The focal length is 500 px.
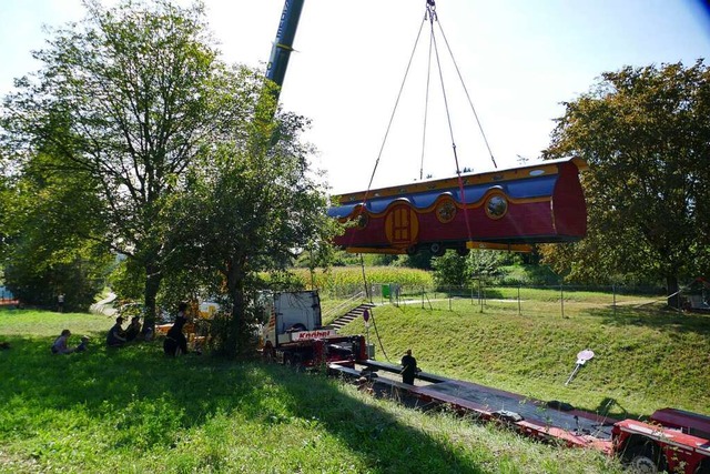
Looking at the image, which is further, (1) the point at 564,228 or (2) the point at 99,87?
(2) the point at 99,87

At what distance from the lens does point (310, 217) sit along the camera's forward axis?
1395 centimetres

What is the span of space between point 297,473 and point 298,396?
3160mm

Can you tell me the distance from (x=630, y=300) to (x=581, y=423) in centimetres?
2870

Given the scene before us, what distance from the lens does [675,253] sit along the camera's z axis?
86.8 feet

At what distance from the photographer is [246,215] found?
13133mm

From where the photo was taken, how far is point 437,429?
7445 millimetres

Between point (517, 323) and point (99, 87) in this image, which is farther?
point (517, 323)

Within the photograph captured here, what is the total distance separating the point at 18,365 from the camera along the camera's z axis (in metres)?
12.6

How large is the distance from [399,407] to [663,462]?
422 cm

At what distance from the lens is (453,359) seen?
22109mm

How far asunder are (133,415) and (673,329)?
20.4m

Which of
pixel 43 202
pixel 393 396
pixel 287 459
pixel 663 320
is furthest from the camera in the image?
pixel 663 320

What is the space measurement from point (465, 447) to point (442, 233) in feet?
25.5

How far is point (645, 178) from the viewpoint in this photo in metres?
25.0

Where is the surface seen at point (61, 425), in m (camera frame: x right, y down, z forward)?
(-4.47, 2.87, 7.64)

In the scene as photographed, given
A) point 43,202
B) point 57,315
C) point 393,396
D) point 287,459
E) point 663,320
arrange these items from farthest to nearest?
point 57,315
point 663,320
point 43,202
point 393,396
point 287,459

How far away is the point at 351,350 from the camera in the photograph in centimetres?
1603

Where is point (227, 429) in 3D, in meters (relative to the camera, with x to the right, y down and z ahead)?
(-1.86, 2.81, 7.34)

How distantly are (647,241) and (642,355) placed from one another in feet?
32.1

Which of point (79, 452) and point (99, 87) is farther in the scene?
point (99, 87)

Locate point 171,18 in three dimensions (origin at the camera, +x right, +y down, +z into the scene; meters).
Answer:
(-7.09, -8.44, 19.39)

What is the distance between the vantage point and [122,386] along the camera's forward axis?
1005 cm
